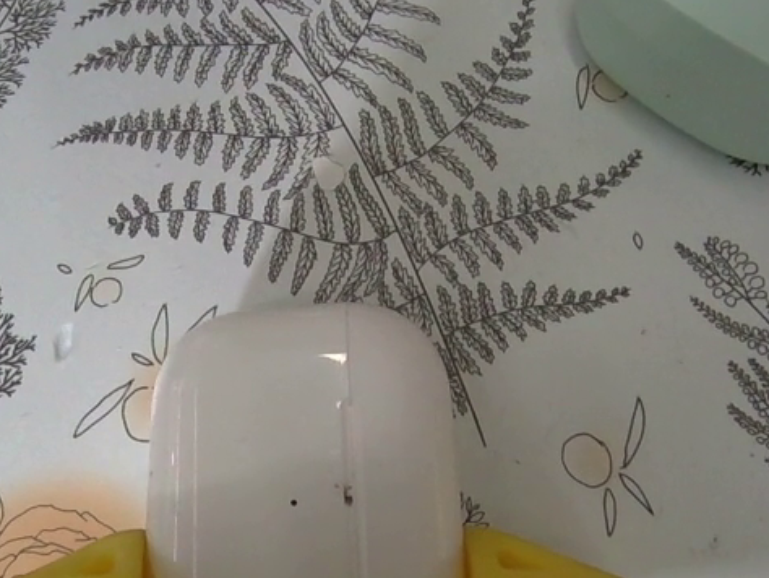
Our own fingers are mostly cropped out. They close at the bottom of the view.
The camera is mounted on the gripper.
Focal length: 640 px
**Work out how far the gripper fingertips are from the pale green case at x=704, y=38. Measure in meters. Round it. Answer in a sentence.**
Measured at the fingertips, my distance to the pale green case at x=704, y=38 is 0.10 m.

**Next target the white case at x=299, y=491: what gripper-frame move gets the fingertips there? Measure in meters. Round it. Answer in a sentence.**
In the tool frame, the white case at x=299, y=491 is offset from the fingertips by 0.00 m left, 0.02 m up and 0.00 m back.

